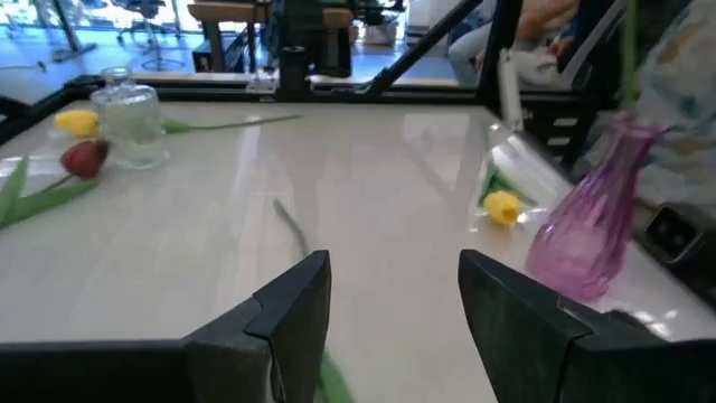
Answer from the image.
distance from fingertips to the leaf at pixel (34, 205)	410 millimetres.
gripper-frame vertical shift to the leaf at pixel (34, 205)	Down by 64 millimetres.
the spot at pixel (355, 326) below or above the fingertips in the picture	Below.
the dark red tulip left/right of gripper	Left.
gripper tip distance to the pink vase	242 millimetres.
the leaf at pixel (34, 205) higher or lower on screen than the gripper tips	Higher.
